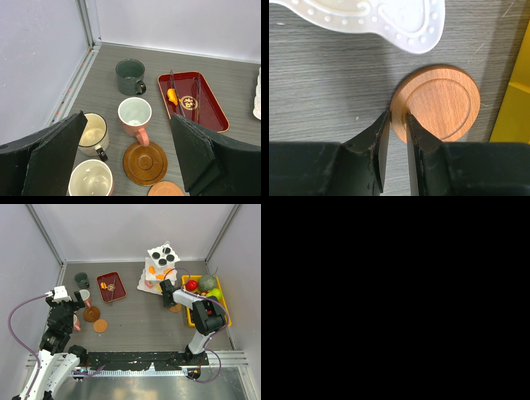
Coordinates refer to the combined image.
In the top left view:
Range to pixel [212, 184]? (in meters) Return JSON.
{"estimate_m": 0.079}

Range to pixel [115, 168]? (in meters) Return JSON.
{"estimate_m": 0.405}

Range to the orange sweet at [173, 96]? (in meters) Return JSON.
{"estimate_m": 0.511}

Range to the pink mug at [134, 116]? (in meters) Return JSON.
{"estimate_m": 0.452}

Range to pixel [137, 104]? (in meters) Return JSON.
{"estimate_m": 0.422}

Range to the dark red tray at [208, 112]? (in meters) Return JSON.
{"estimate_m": 0.499}

